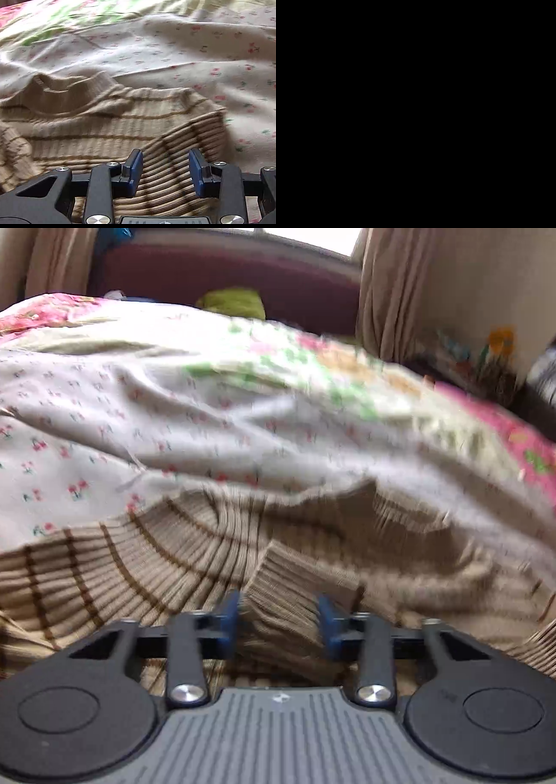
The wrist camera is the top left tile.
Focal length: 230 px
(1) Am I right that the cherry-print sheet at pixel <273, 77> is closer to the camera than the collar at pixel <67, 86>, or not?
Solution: Yes
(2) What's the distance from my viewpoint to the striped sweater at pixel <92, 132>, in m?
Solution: 0.259 m
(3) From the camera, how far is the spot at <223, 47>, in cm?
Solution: 31.1 cm
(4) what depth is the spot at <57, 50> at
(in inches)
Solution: 17.7 in
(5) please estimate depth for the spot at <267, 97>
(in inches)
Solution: 9.2 in
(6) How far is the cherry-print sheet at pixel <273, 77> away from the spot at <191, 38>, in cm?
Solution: 15.2 cm
